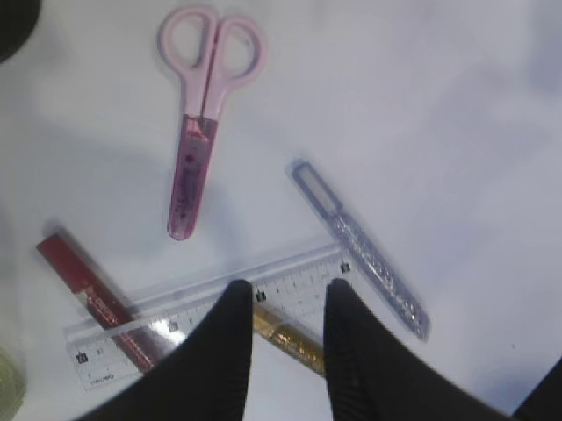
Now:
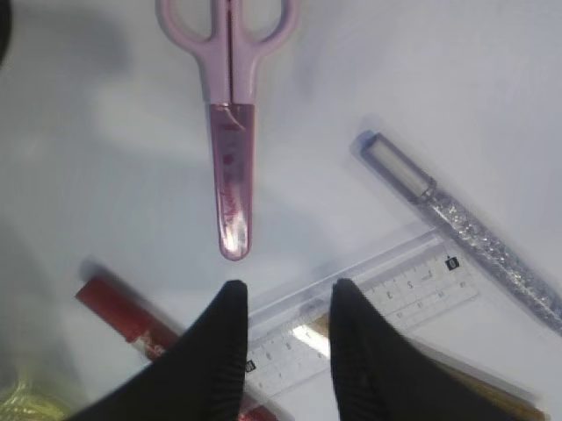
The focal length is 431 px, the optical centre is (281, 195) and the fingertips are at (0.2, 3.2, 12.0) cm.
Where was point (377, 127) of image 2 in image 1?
[306, 157]
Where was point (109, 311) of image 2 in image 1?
[62, 265]
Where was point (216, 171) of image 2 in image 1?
[178, 165]
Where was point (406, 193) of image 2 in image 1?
[320, 210]
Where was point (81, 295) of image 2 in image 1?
[40, 247]
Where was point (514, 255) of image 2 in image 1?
[389, 269]
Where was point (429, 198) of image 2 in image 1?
[336, 216]
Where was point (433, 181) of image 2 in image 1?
[340, 204]
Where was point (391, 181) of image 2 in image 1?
[310, 199]
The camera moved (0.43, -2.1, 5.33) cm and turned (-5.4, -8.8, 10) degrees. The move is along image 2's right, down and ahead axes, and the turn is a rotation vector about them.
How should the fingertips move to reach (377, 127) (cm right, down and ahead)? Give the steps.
Same point in image 1: (306, 157)
Lens distortion: small
Without the rotation = (306, 157) rotated by (5.4, 8.8, -10) degrees = (363, 105)
Parallax in y = 105 − 127 = -22 px
Pixels from centre = 105 − 195 = -90 px
Depth = (focal length × move down − pixels from centre × move ahead) / parallax = (431 × (-2.1) − (-90) × 5.33) / (-22) = (-905.1 − (-479.7)) / (-22) = -425.4 / (-22) = 19.3 cm
Right of the camera = (x − centre x) × depth / focal length = (377 − 281) × 19.3 / 431 = 4.3 cm
Down from the camera = (y − centre y) × depth / focal length = (127 − 195) × 19.3 / 431 = -3.0 cm
Offset = (right, down, depth) − fingertips = (4.3, -3.0, 19.3) − (0.2, 3.2, 12.0) = (4.1, -6.2, 7.3) cm
Between the fingers? no
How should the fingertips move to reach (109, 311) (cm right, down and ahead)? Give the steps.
Same point in image 1: (62, 265)
Lens distortion: small
Without the rotation = (62, 265) rotated by (5.4, 8.8, -10) degrees = (153, 250)
Parallax in y = 250 − 311 = -61 px
Pixels from centre = 250 − 195 = 55 px
Depth = (focal length × move down − pixels from centre × move ahead) / parallax = (431 × (-2.1) − 55 × 5.33) / (-61) = (-905.1 − 293.15) / (-61) = -1198.25 / (-61) = 19.6 cm
Right of the camera = (x − centre x) × depth / focal length = (109 − 281) × 19.6 / 431 = -7.8 cm
Down from the camera = (y − centre y) × depth / focal length = (311 − 195) × 19.6 / 431 = 5.3 cm
Offset = (right, down, depth) − fingertips = (-7.8, 5.3, 19.6) − (0.2, 3.2, 12.0) = (-8.0, 2.1, 7.6) cm
Between the fingers? no
